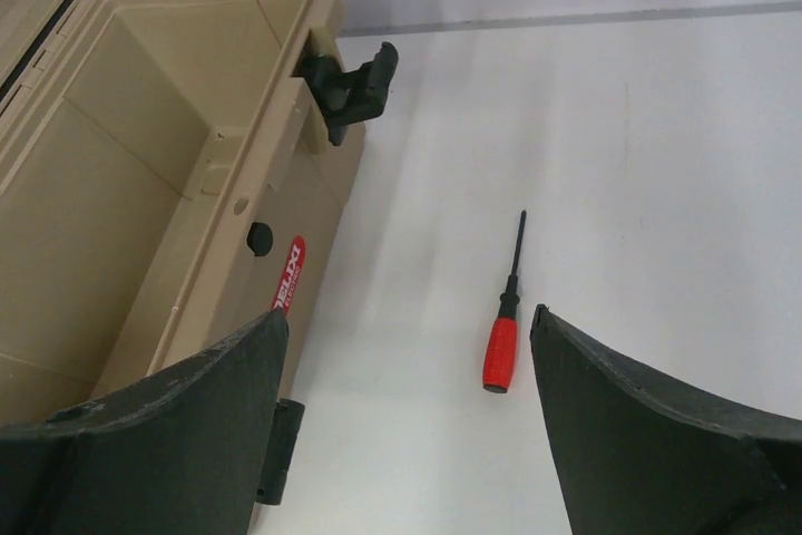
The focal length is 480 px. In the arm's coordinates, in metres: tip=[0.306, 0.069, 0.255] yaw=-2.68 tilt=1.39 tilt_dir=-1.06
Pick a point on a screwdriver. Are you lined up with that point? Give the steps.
Screwdriver: pixel (502, 339)
Going straight down, the gripper lands at: (484, 440)
Gap right in the picture ≈ 0.020 m
Gap up in the picture ≈ 0.070 m
Picture right, in the arm's axes = (cos(yaw), sin(yaw)) = (cos(-2.68), sin(-2.68)) = (-0.895, -0.445)
Picture up, in the arm's axes = (-sin(yaw), cos(yaw)) = (0.445, -0.895)
Move = gap right · picture right + gap up · picture up = 0.020 · (-0.895, -0.445) + 0.070 · (0.445, -0.895) = (0.013, -0.072) m
New position = tip + move = (0.306, 0.069) + (0.013, -0.072) = (0.319, -0.003) m
Distance to move = √(0.013² + (-0.072)²) = 0.073 m
Lined up (within 0.02 m)? 0.073 ≥ 0.02, so no
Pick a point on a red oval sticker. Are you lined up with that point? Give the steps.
Red oval sticker: pixel (296, 251)
Going straight down, the gripper lands at: (484, 440)
Gap right in the picture ≈ -0.134 m
Gap up in the picture ≈ 0.138 m
Picture right, in the arm's axes = (cos(yaw), sin(yaw)) = (cos(-2.68), sin(-2.68)) = (-0.895, -0.445)
Picture up, in the arm's axes = (-sin(yaw), cos(yaw)) = (0.445, -0.895)
Move = gap right · picture right + gap up · picture up = -0.134 · (-0.895, -0.445) + 0.138 · (0.445, -0.895) = (0.181, -0.064) m
New position = tip + move = (0.306, 0.069) + (0.181, -0.064) = (0.487, 0.005) m
Distance to move = √(0.181² + (-0.064)²) = 0.192 m
Lined up (within 0.02 m)? 0.192 ≥ 0.02, so no
